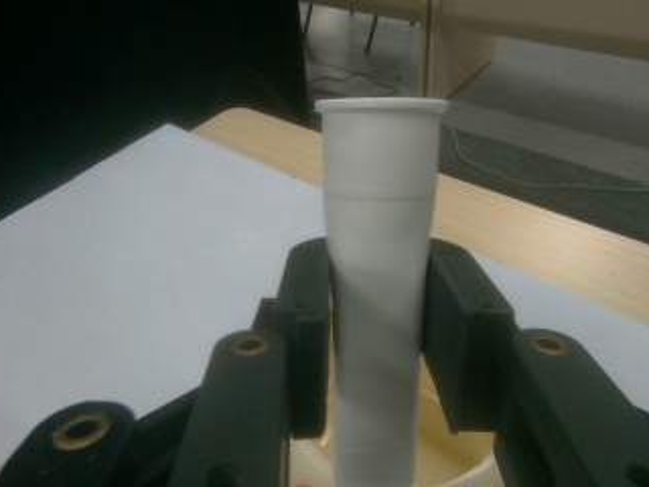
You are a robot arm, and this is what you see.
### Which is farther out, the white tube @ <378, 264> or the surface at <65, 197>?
The surface at <65, 197>, it's more distant.

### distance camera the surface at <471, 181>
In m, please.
Roughly 1.466 metres.

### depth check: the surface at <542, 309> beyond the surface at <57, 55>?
no

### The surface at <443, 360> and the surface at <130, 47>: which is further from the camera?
The surface at <130, 47> is farther.

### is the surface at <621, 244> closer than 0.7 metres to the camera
yes

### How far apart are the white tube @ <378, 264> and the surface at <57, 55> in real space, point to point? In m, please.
Around 0.946 metres, point to point.

